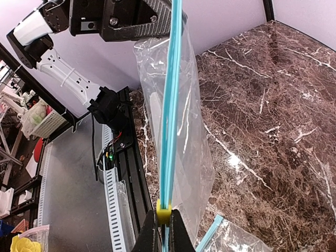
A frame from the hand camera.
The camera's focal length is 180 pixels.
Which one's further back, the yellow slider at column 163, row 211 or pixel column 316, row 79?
pixel column 316, row 79

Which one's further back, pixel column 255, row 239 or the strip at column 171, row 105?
pixel column 255, row 239

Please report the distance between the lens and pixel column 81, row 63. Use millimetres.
604 millimetres

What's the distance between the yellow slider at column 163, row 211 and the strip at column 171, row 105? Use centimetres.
5.5 centimetres

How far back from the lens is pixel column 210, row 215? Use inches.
12.2 inches

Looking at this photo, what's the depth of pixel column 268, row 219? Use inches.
10.0 inches

